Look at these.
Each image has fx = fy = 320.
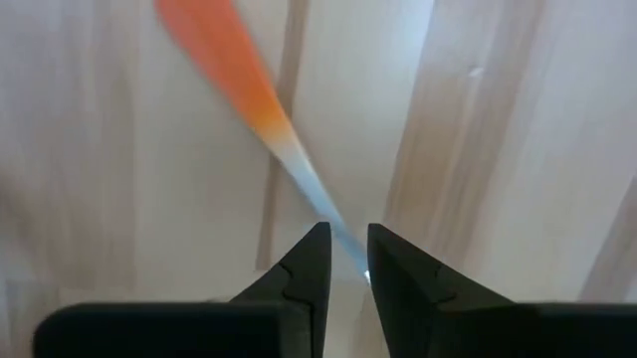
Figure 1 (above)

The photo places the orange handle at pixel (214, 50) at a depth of 107 mm.
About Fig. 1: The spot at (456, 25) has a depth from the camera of 110 mm.
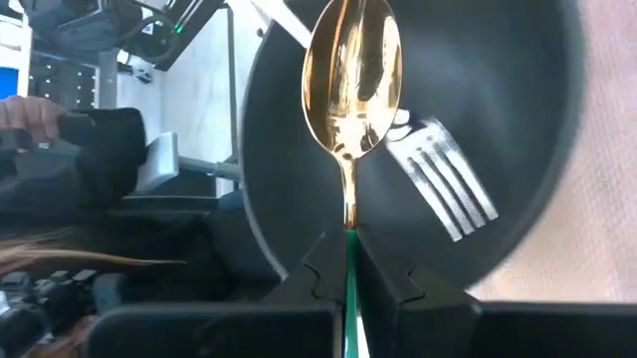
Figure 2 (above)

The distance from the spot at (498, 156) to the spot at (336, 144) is 88 mm.
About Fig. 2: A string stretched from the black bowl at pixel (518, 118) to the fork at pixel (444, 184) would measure 46 mm.
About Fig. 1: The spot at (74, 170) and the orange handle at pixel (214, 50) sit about 75 mm from each other.
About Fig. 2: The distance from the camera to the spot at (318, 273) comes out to 69 mm.
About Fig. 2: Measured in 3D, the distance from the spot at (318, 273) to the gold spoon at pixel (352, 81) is 67 mm.
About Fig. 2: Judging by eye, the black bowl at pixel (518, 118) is 142 mm from the camera.
